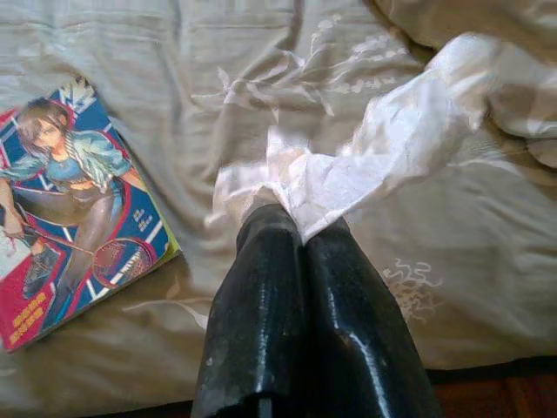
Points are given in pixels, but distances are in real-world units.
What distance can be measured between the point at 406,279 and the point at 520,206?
12.6 cm

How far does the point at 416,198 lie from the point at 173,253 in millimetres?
214

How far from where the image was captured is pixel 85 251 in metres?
0.272

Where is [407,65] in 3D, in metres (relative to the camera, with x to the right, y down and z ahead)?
(0.136, -0.149, 0.365)

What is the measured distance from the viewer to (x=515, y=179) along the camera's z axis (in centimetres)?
31.5

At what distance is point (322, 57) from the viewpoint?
14.39 inches

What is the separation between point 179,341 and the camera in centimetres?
27.3

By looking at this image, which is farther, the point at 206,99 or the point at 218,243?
the point at 206,99

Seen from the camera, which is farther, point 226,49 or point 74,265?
point 226,49

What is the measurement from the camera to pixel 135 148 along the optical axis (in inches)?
12.36

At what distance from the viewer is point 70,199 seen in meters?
0.287

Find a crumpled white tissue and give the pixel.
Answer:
(365, 148)

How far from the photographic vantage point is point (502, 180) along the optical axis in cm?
31.6

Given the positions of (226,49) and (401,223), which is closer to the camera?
(401,223)

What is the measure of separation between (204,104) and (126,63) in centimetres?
9.7

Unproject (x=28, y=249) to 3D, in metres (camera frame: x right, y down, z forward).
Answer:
(-0.198, 0.034, 0.273)

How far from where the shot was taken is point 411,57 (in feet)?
1.209

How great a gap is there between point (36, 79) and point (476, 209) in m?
0.437
